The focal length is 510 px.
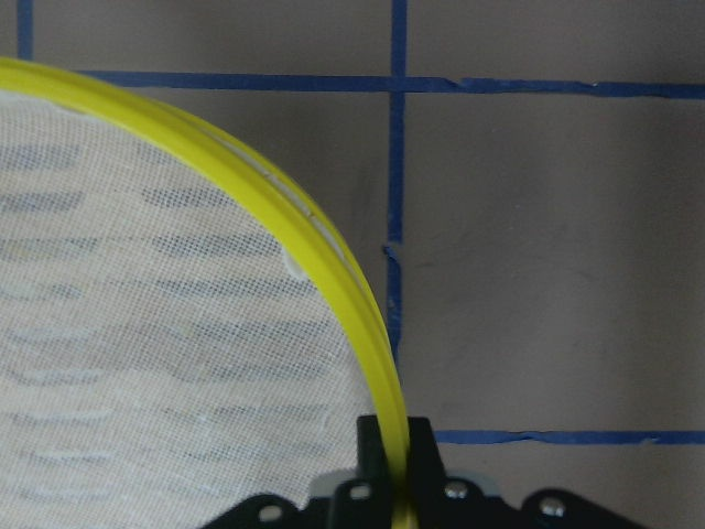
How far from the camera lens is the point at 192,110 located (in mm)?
329

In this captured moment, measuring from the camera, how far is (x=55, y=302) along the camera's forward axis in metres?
0.169

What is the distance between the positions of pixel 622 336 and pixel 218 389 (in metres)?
0.283

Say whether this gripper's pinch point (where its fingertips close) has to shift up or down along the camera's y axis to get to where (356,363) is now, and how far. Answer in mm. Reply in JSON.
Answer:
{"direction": "up", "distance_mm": 27}

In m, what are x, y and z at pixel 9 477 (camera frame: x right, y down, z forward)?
(-0.125, 0.077, 0.184)

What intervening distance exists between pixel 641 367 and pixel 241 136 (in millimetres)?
308

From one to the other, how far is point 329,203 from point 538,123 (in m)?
0.145

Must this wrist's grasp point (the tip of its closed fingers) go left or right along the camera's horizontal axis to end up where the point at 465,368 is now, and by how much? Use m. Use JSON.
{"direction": "right", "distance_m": 0.063}

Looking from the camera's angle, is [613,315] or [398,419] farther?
[613,315]

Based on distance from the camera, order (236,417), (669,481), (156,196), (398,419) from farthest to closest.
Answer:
(669,481), (236,417), (156,196), (398,419)

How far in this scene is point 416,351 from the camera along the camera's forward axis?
0.344 metres

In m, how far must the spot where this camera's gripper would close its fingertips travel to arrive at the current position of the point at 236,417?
0.056

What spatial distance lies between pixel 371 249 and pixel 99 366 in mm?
194

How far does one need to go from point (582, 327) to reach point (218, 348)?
0.263 meters

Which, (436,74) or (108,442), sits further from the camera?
(436,74)

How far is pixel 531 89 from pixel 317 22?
0.472 feet

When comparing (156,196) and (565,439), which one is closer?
(156,196)

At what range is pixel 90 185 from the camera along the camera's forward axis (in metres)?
0.154

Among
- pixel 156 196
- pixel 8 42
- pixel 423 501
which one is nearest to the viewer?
pixel 423 501

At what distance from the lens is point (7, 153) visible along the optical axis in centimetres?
14.9

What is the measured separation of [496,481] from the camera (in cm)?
35.1

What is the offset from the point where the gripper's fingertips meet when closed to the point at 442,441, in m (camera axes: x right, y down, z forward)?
(0.048, 0.063, 0.189)

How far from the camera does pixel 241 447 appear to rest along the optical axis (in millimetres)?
178

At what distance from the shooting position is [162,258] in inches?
6.41

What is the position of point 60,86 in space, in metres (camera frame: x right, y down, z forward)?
(-0.063, -0.038, 0.109)

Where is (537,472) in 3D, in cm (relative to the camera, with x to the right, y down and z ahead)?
(12.5, 14.3, 35.1)

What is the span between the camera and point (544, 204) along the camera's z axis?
1.106 ft
